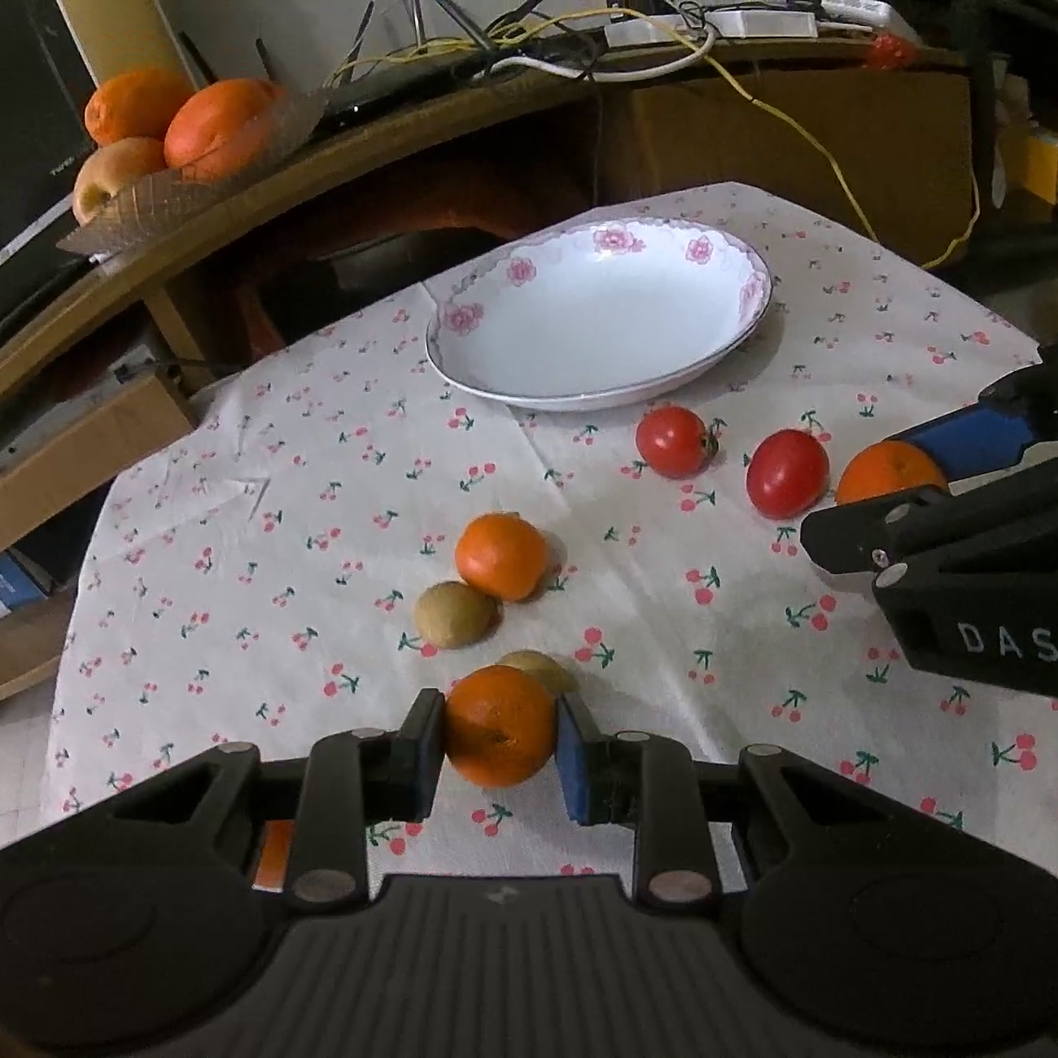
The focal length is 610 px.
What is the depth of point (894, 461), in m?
0.135
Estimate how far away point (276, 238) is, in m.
0.458
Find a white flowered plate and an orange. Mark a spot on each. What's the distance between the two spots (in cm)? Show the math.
White flowered plate: at (601, 313), depth ≈ 31.8 cm
Orange: at (500, 726), depth ≈ 13.9 cm
Gap in the image plane ≈ 18.8 cm
Depth gap = 31.8 - 13.9 = 17.9 cm
Straight-line distance = sqrt(gap in the image plane^2 + depth gap^2) = sqrt(18.8^2 + 17.9^2) = 26.0 cm
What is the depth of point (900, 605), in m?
0.088
